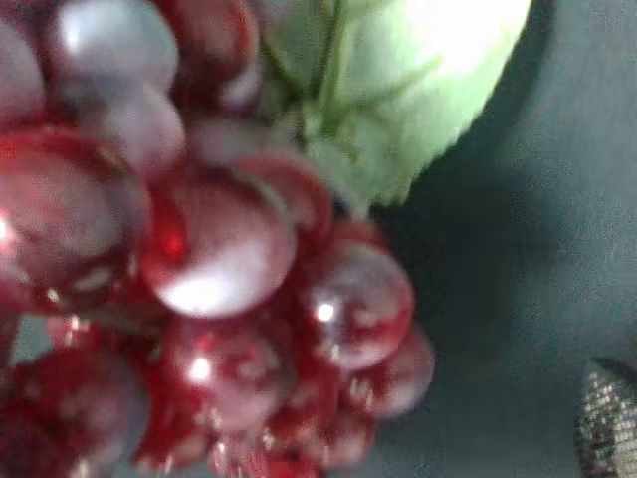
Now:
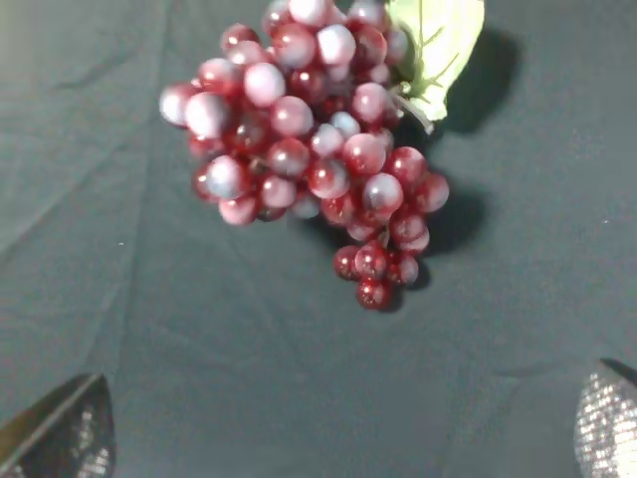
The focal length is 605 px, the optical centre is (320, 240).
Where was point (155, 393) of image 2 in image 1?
out of view
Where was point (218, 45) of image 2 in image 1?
out of view
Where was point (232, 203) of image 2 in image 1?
out of view
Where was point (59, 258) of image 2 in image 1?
out of view
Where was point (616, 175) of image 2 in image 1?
out of view
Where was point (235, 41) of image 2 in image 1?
out of view
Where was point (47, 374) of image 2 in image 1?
out of view
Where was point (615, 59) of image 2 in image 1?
out of view
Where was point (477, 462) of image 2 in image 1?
out of view
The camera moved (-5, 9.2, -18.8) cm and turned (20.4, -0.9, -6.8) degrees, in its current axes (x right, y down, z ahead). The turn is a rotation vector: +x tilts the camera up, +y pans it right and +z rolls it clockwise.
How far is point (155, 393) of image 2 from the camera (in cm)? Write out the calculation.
In image 1: out of view, so can't triangulate
Depth by eye ≈ 37.3 cm
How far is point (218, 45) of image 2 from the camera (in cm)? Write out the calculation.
In image 1: out of view, so can't triangulate
Depth by eye ≈ 36.3 cm
